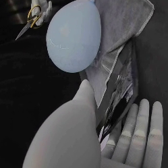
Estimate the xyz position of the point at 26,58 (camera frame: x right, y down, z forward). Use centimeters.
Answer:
(-69.4, -28.0, 101.3)

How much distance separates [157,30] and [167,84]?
8.0cm

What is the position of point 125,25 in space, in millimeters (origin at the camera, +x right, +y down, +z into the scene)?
(94, -116, 194)

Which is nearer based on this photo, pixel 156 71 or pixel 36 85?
pixel 156 71

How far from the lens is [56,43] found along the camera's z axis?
0.253 m

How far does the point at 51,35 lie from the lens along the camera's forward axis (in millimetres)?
252

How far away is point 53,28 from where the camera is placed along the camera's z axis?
0.246 meters

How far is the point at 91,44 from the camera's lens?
25.5cm

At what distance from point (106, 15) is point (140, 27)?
13.0cm

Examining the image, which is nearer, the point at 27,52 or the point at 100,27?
the point at 100,27

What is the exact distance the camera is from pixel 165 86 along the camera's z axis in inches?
4.54

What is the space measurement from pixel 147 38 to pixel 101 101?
215mm

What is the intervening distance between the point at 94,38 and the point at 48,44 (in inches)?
5.32

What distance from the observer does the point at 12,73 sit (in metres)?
0.886

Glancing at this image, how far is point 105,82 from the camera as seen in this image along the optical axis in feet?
0.936

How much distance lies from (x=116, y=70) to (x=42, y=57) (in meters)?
1.026

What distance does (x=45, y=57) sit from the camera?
1.055m

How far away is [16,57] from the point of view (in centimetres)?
100.5

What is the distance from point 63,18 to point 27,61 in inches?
38.79

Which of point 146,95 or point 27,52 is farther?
point 27,52

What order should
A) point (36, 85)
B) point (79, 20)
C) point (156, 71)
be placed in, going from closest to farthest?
point (156, 71), point (79, 20), point (36, 85)

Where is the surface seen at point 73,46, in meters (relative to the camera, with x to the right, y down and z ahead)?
(-0.027, -0.083, 0.247)

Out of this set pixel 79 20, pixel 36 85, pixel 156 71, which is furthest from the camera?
pixel 36 85
